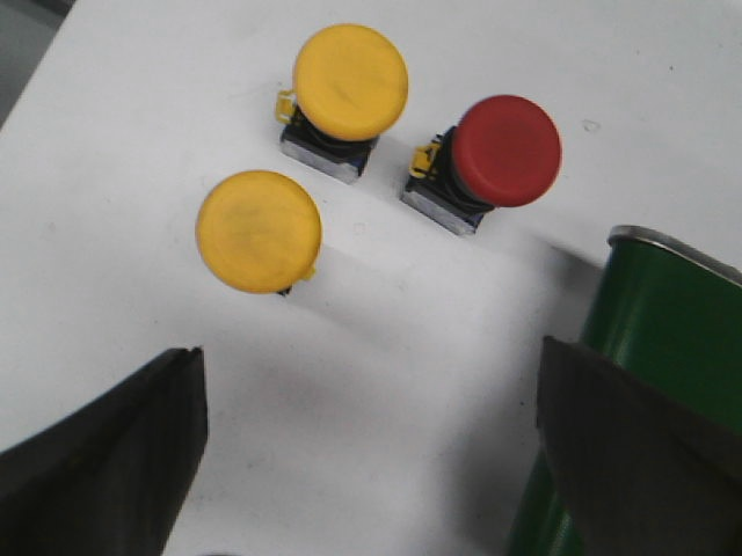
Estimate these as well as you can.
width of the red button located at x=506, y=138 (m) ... 0.038
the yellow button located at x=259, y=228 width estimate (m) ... 0.037
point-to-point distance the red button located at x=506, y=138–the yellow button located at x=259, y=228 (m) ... 0.087
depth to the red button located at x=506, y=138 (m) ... 0.191
